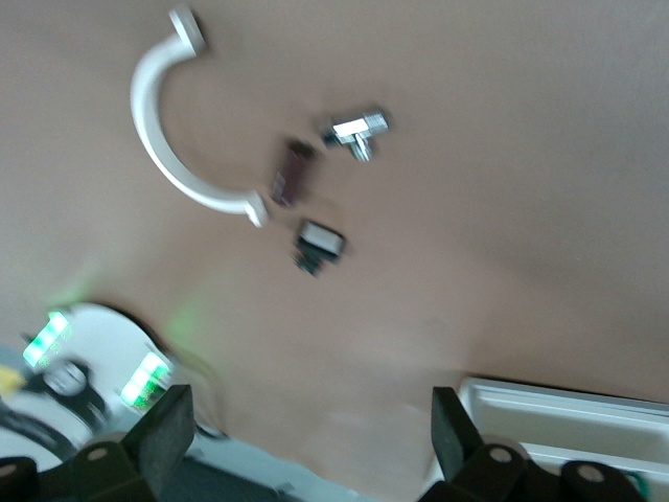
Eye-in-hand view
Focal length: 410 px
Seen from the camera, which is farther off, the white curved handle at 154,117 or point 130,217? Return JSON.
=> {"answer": "point 130,217"}
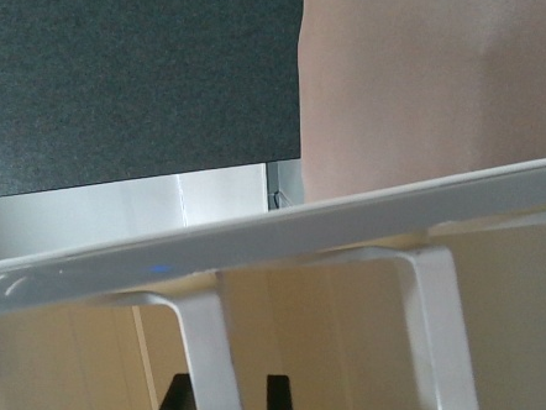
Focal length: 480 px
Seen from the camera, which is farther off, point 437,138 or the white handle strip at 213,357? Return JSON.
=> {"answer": "point 437,138"}
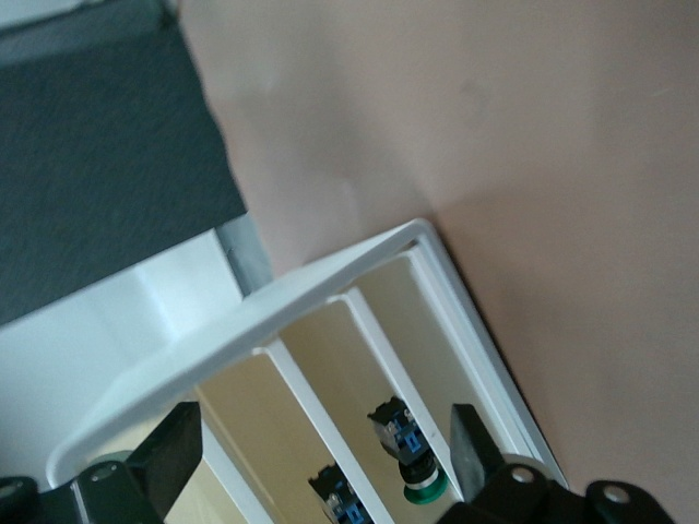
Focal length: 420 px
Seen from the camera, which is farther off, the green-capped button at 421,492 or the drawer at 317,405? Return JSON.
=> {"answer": "green-capped button"}
